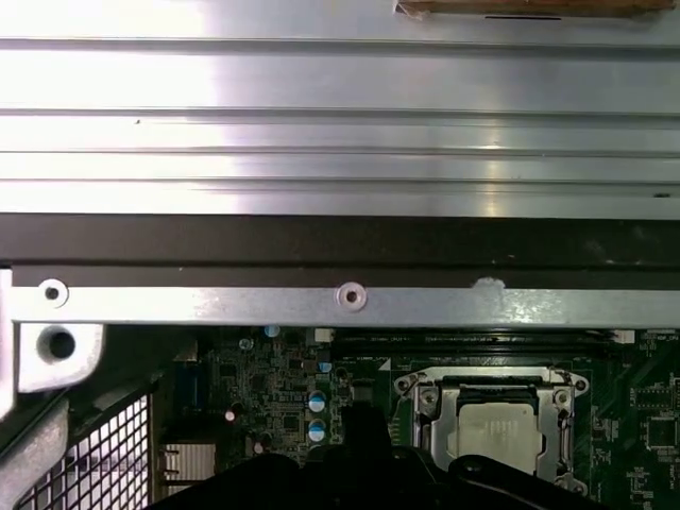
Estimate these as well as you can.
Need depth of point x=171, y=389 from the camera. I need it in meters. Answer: 0.202 meters
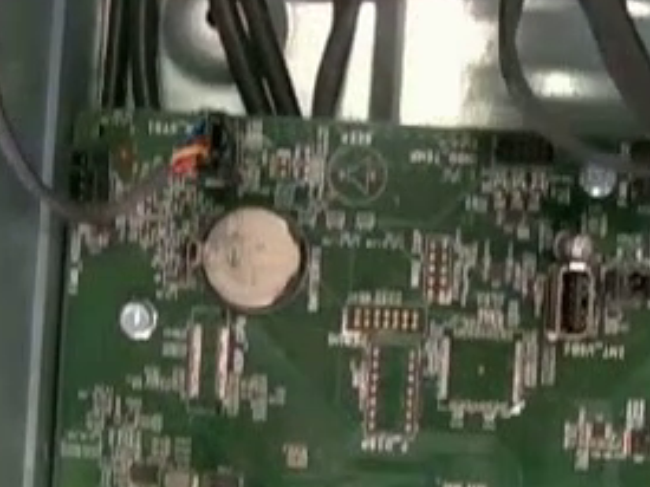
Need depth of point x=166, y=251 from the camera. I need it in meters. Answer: 0.201 meters
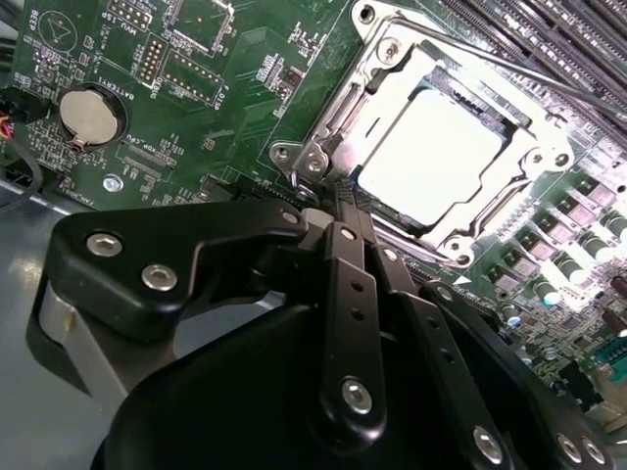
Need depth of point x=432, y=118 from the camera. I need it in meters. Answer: 0.135 meters
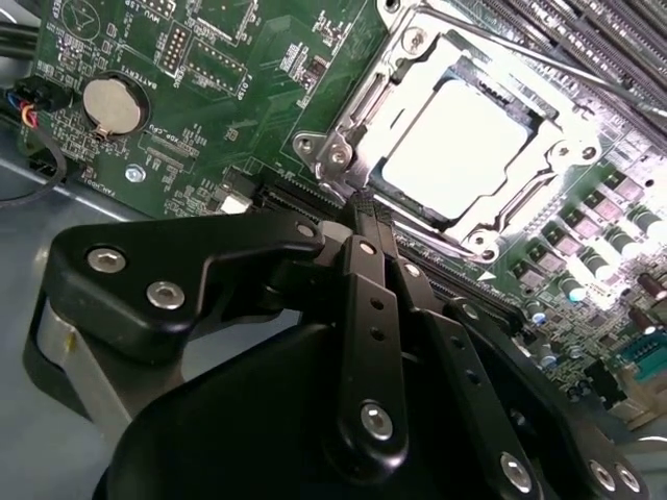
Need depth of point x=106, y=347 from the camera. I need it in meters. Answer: 0.070 meters
